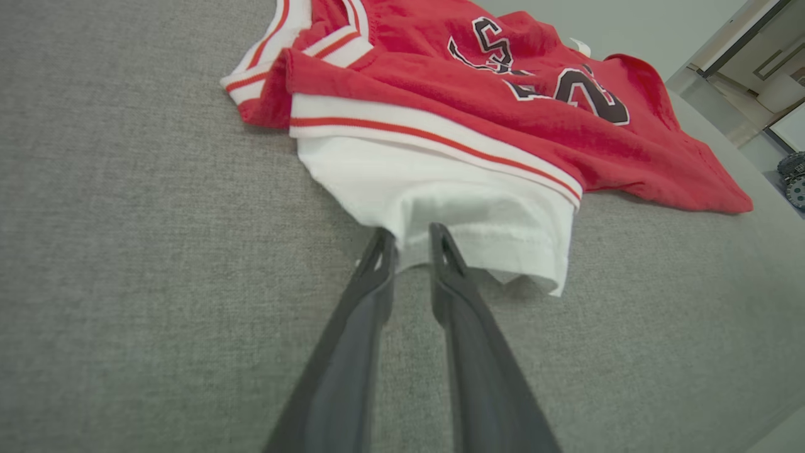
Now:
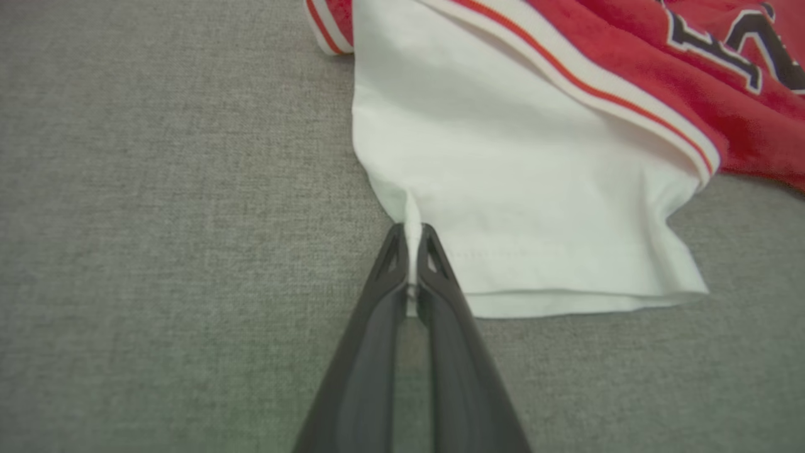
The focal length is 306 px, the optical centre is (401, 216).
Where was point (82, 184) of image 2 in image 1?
out of view
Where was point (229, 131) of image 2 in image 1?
[128, 106]
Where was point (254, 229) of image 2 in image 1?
[141, 182]
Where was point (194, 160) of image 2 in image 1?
[90, 125]
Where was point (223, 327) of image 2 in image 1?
[101, 257]
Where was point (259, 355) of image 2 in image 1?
[134, 280]
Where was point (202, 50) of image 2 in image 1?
[111, 42]
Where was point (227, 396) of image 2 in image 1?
[98, 313]
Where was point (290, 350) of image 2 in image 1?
[165, 276]
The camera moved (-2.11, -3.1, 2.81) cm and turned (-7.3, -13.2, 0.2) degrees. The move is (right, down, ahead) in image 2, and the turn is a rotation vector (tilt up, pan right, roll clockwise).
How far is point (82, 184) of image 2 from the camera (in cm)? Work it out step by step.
Match in image 1: out of view, so can't triangulate
Estimated depth ≈ 9.4 cm
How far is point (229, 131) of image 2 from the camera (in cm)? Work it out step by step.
Match in image 1: (128, 106)
Lens distortion: too large to triangulate
Estimated depth ≈ 10.9 cm
